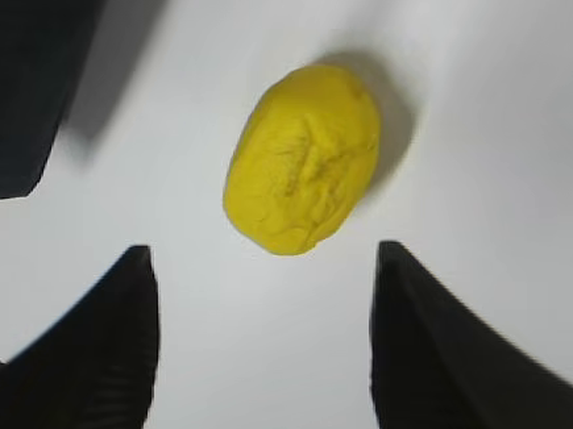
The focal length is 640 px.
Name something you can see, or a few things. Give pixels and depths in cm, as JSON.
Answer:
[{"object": "lemon", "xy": [302, 159], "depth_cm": 19.5}]

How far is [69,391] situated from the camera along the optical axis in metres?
0.07

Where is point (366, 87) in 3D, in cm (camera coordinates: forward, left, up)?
(20.8, -2.6, 4.1)

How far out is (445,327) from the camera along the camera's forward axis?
0.296 feet

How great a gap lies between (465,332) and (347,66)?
149 mm

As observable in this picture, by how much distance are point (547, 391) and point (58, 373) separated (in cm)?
5.6

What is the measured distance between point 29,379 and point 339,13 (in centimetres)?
17.1

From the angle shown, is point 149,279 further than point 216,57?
No

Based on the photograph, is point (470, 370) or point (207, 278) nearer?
point (470, 370)

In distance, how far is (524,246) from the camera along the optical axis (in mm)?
223

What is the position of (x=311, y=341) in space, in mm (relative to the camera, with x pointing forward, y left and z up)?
(276, -10, -52)

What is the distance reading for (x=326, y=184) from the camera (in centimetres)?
19.8

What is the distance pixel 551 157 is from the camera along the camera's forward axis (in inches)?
8.21

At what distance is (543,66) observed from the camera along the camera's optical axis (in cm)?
19.8

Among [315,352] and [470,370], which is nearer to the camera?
[470,370]

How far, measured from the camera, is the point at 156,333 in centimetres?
11.8

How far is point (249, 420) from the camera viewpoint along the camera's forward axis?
1.009 feet

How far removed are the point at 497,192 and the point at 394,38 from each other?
2.44 inches
